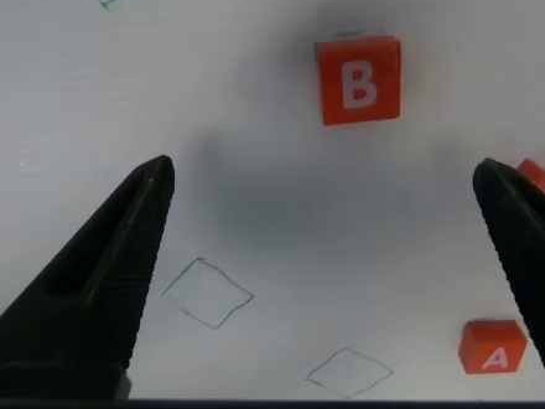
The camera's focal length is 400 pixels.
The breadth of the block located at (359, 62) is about 29 mm.
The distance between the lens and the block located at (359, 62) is 144 mm.
